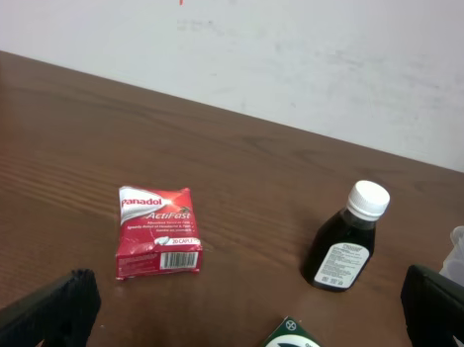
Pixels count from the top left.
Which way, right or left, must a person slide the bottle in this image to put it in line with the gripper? Left.
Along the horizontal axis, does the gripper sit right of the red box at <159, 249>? Yes.
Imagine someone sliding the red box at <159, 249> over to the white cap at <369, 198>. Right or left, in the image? Right.
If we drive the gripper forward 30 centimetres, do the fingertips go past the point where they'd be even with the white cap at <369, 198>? Yes.
